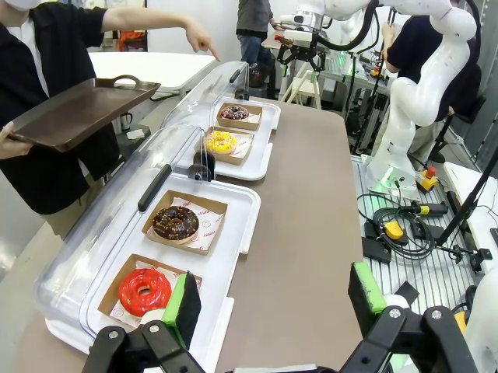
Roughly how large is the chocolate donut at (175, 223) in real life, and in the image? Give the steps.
Physical span: about 9.0 cm
Edge pixels: (155, 216), (197, 231)
Span in pixels = sqrt((197 - 155)^2 + (231 - 216)^2) = 45 px
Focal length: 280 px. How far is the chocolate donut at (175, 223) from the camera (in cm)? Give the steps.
Distance from the camera = focal length * physical span / span in pixels = 280 * 9.0 / 45 = 56.0 cm
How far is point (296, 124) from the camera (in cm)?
96.6
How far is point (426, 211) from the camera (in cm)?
86.2
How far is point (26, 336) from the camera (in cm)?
34.3
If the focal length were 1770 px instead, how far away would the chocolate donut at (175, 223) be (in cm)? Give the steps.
Distance from the camera = focal length * physical span / span in pixels = 1770 * 9.0 / 45 = 354.0 cm
